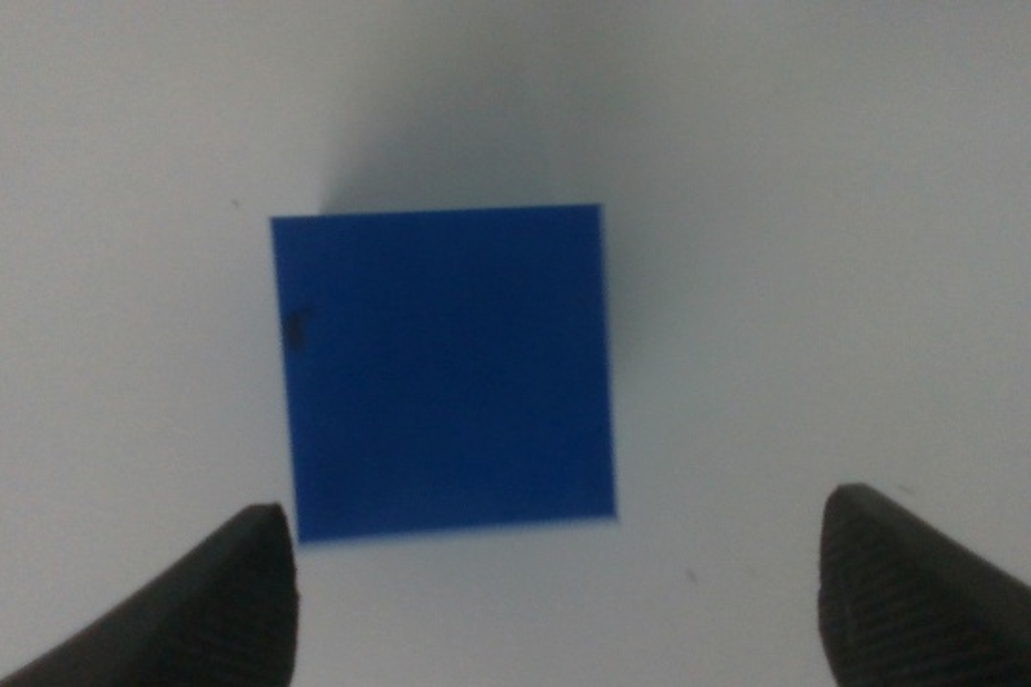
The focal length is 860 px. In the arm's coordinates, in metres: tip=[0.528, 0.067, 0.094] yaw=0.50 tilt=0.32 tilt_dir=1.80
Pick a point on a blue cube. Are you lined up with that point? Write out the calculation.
Blue cube: at (443, 306)
Where the gripper would land: (552, 508)
Gap right in the image ≈ -0.016 m
Gap up in the image ≈ 0.034 m
Image right, in the arm's axes = (cos(yaw), sin(yaw)) = (cos(0.50), sin(0.50)) = (0.878, 0.479)
Image up, in the arm's axes = (-sin(yaw), cos(yaw)) = (-0.479, 0.878)
Move = gap right · image right + gap up · image up = -0.016 · (0.878, 0.479) + 0.034 · (-0.479, 0.878) = (-0.030, 0.022) m
Target = tip + move = (0.528, 0.067) + (-0.030, 0.022) = (0.498, 0.089) m
Distance to move = √((-0.030)² + 0.022²) = 0.037 m
Lined up (within 0.02 m)? 0.037 ≥ 0.02, so no
